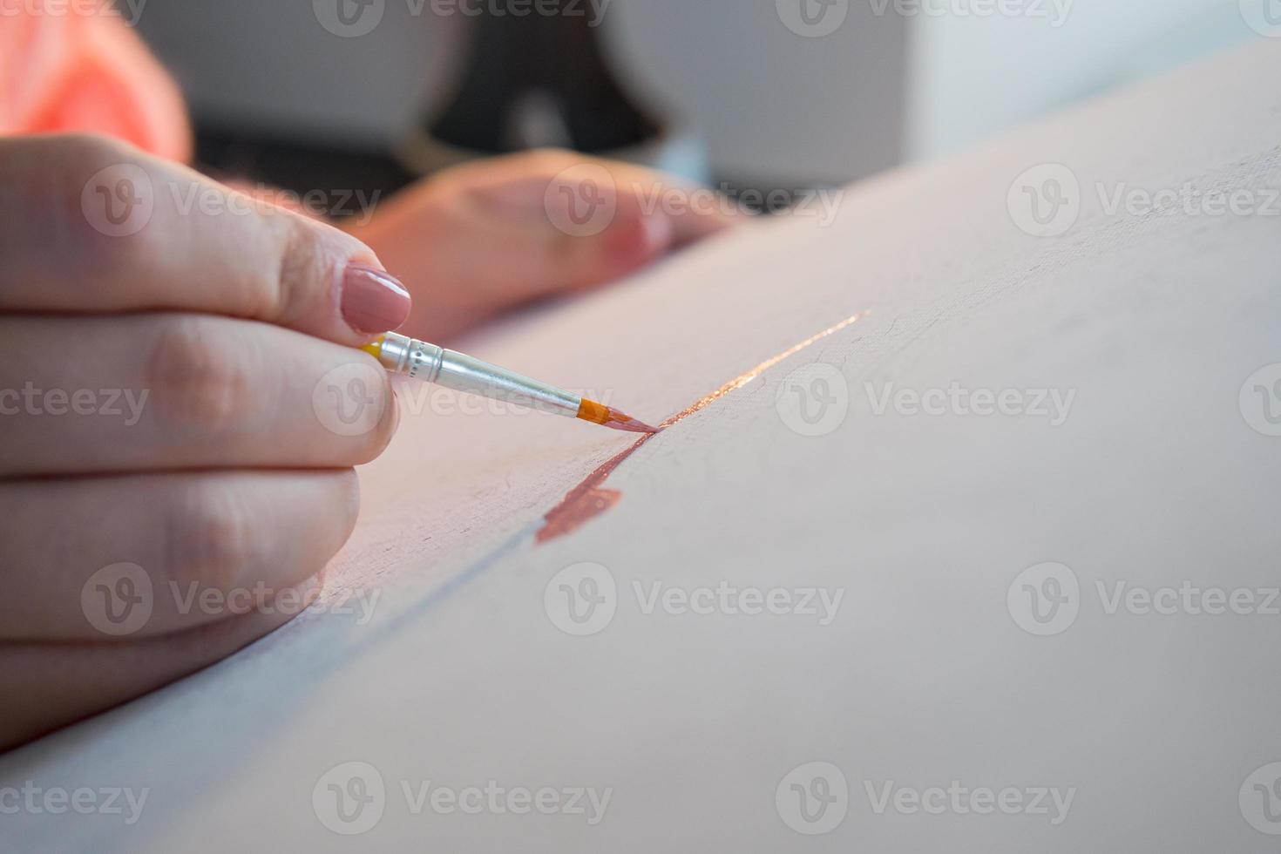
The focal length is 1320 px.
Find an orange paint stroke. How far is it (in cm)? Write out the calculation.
Pixel: (606, 499)
Endpoints: (534, 538), (860, 315)
Size in pixels = sqrt((860 - 534)^2 + (538 - 315)^2) = 395 px
Physical size: about 4.2 cm
Depth = focal length * physical size / size in pixels = 1320 * 4.2 / 395 = 14.0 cm
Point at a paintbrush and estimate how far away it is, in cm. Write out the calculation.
Pixel: (490, 382)
Endpoints: (362, 349), (656, 430)
Size in pixels = sqrt((656 - 362)^2 + (430 - 349)^2) = 305 px
Physical size: about 3.5 cm
Depth = focal length * physical size / size in pixels = 1320 * 3.5 / 305 = 15.1 cm
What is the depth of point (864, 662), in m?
0.12
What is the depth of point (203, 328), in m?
0.14
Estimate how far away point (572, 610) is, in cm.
12.9
